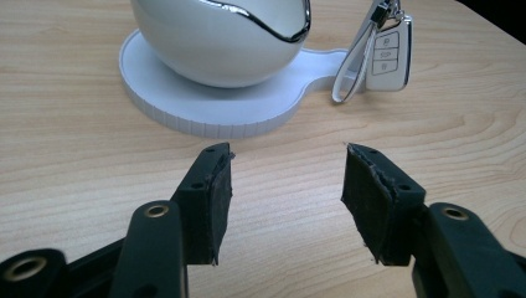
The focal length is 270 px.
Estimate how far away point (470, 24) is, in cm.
51.2
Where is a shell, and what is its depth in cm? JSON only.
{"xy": [223, 37], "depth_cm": 16.4}
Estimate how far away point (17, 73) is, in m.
0.210
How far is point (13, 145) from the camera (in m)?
0.172
